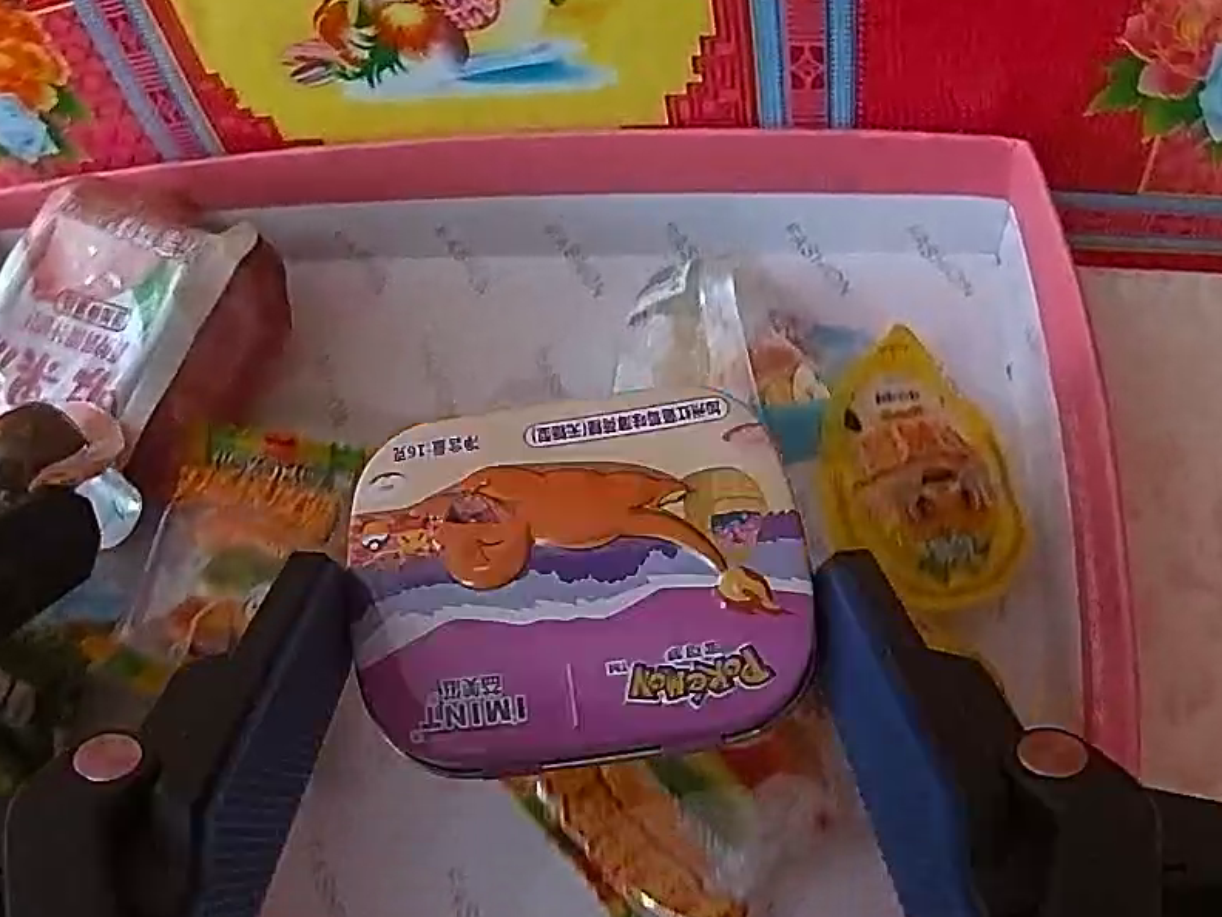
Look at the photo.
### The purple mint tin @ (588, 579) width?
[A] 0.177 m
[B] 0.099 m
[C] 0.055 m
C

